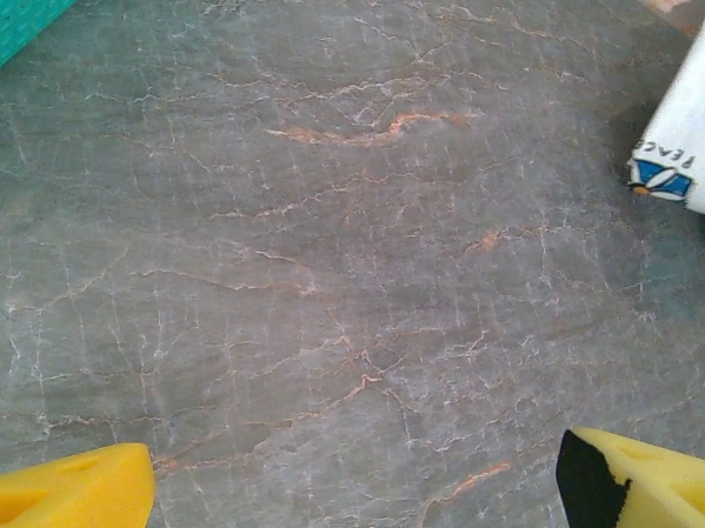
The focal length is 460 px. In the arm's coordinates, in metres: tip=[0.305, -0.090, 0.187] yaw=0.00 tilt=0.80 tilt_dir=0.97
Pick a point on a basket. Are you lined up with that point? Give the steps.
Basket: at (8, 24)
Spot straight below the gripper: (191, 404)
Gap right in the image ~ -0.090 m
Gap up in the image ~ 0.164 m
Image right, in the arm's axes = (cos(yaw), sin(yaw)) = (cos(0.00), sin(0.00)) = (1.000, 0.000)
Image up, in the arm's axes = (-sin(yaw), cos(yaw)) = (0.000, 1.000)
Move = gap right * image right + gap up * image up = -0.090 * (1.000, 0.000) + 0.164 * (0.000, 1.000) = (-0.090, 0.164) m
New position = tip + move = (0.305, -0.090) + (-0.090, 0.164) = (0.215, 0.074) m
Length of the move = sqrt((-0.090)**2 + 0.164**2) = 0.187 m
Lined up (within 0.02 m)? 0.187 >= 0.02, so no
